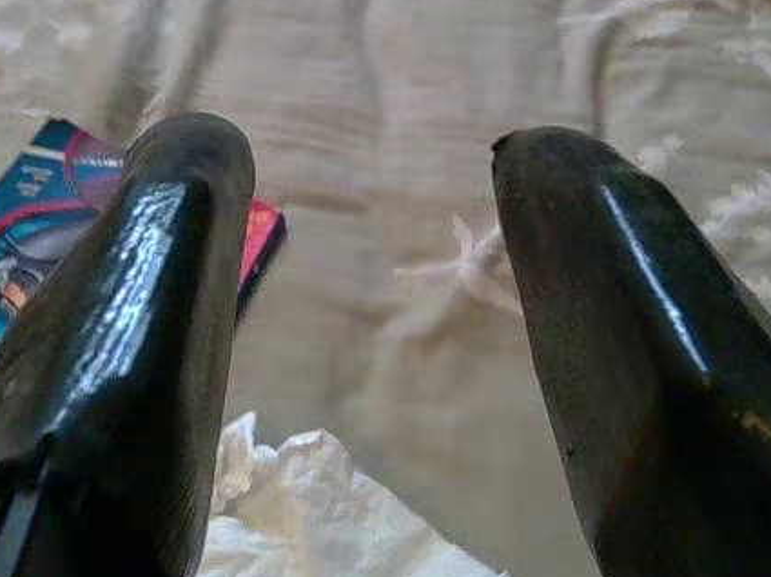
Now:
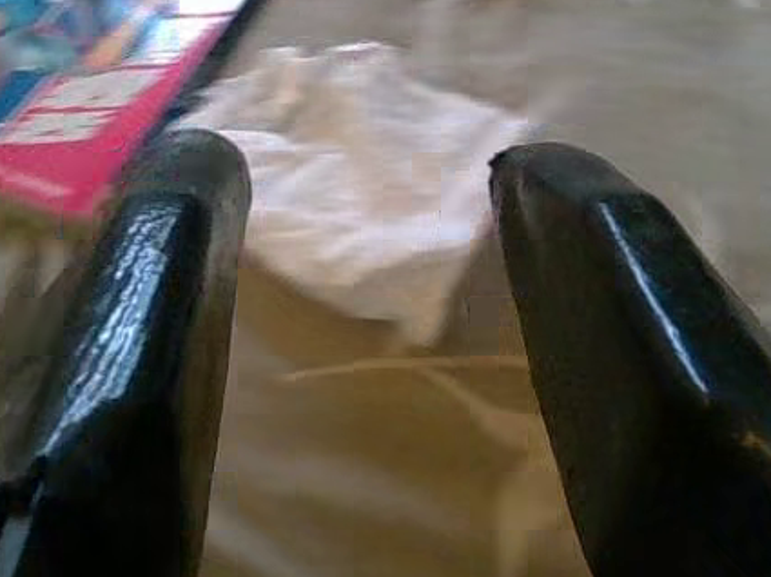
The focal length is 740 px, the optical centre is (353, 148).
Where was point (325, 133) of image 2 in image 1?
[276, 526]
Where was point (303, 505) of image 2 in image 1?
out of view
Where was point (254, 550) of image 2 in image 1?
out of view
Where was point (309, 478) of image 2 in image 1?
out of view
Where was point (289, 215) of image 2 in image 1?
out of view
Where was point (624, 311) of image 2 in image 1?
on the gripper
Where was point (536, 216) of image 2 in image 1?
on the gripper
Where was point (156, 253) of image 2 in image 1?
on the gripper
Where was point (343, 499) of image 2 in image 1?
out of view
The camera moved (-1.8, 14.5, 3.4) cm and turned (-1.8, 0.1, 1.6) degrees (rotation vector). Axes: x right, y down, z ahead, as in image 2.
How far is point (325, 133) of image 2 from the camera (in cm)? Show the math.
In image 1: (276, 526)
Lens distortion: small
Corrected for the turn = (276, 526) rotated by (1.8, -0.1, -1.6) degrees = (286, 499)
Shift in y = 499 - 133 = 366 px
Pixels from centre = 499 - 148 = 351 px
Depth = (focal length * move down - pixels from centre * move ahead) / shift = (740 * 14.5 - 351 * 3.4) / 366 = (10730 - 1193.4) / 366 = 9536.6 / 366 = 26.1 cm
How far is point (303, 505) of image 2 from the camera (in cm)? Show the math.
In image 1: out of view, so can't triangulate
Depth by eye ≈ 20.7 cm
